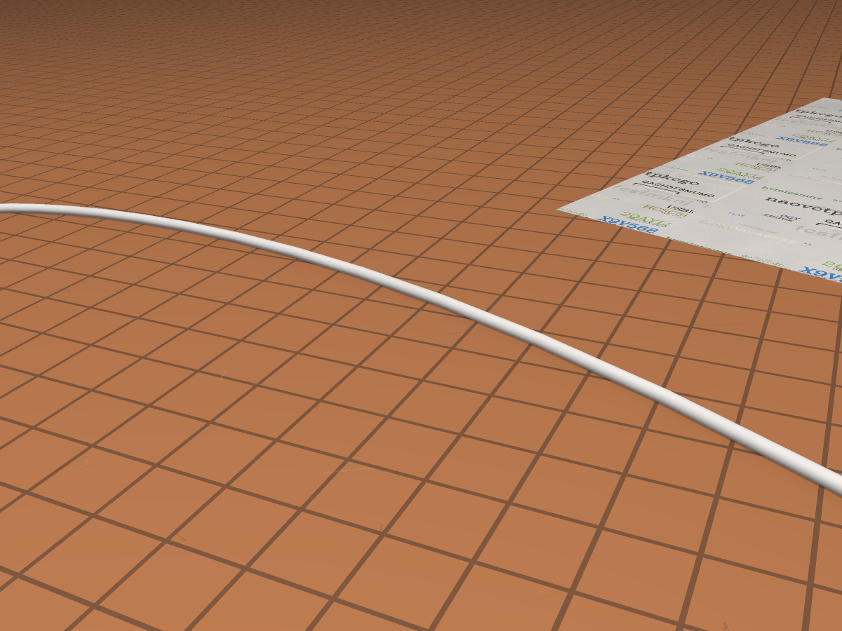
Query: What's the camera depth reading for the spot at 153,224? Tell me briefly.
Result: Along the camera's viewing axis, the spot at 153,224 is 38.4 cm out.
Query: What's the camera depth reading for the spot at 310,409? Tell me briefly.
Result: Along the camera's viewing axis, the spot at 310,409 is 24.4 cm out.
Query: What's the camera depth reading for the spot at 438,293? Tell me briefly.
Result: Along the camera's viewing axis, the spot at 438,293 is 30.3 cm out.
